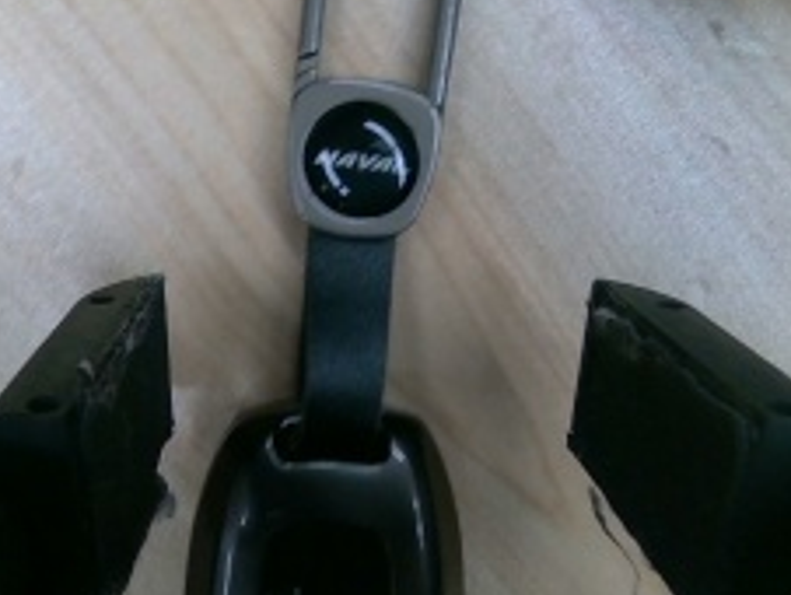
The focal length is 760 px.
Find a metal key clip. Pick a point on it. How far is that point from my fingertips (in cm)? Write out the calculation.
Where the fingertips would meet: pixel (374, 352), depth: about 11.2 cm
Metal key clip: pixel (362, 124), depth: about 10.1 cm
Forward = object depth - fingertip depth = 10.1 - 11.2 = -1.1 cm
Right of the fingertips: about -0.2 cm
Down from the fingertips: about -3.1 cm
Distance = sqrt(forward^2 + right^2 + down^2) = sqrt((-1.1)^2 + (-0.2)^2 + (-3.1)^2) = 3.3 cm
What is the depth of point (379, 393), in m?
0.090
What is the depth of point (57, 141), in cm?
11.0
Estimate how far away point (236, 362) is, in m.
0.117
